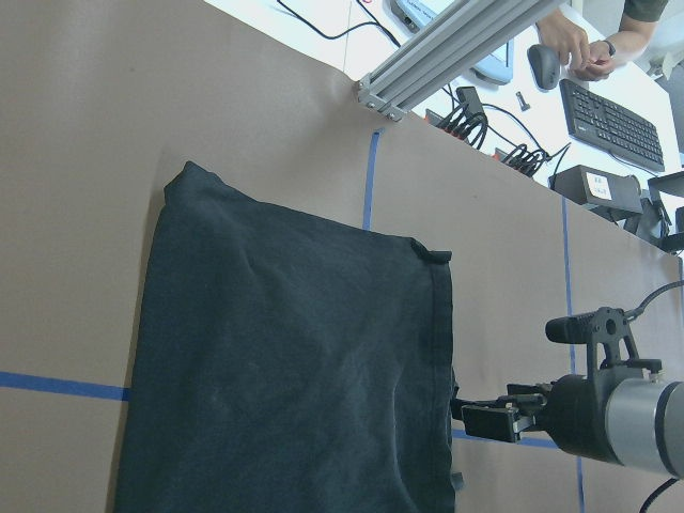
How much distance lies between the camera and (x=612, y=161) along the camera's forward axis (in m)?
1.222

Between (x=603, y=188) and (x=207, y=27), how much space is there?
84.9 cm

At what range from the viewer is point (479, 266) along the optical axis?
67.9 cm

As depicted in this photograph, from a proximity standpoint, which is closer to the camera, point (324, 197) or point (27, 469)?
point (27, 469)

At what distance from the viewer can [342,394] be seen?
1.587 ft

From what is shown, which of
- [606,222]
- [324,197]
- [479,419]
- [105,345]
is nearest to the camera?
[105,345]

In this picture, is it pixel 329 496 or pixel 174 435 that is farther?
pixel 329 496

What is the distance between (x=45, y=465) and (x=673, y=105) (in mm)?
1919

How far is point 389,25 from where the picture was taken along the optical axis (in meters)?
0.865

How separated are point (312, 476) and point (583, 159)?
0.992m

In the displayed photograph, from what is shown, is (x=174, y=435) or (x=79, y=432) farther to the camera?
(x=174, y=435)

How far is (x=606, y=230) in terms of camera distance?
908 millimetres

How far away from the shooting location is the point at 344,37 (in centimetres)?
79.2

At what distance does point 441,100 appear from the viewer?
2.907 feet

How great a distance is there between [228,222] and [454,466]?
0.375 m

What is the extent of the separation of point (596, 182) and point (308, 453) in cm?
85.2

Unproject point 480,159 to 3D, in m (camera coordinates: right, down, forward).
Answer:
(0.205, -0.148, 0.739)

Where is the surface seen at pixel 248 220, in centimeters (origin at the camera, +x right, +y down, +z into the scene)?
(-9.2, -3.8, 48.5)

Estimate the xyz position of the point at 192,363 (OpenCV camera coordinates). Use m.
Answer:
(-0.126, 0.088, 0.418)

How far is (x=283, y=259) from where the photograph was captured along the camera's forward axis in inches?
19.37

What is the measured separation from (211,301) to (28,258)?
0.466 ft

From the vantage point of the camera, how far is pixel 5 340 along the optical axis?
1.170ft

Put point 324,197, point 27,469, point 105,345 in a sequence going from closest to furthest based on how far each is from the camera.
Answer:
point 27,469 → point 105,345 → point 324,197
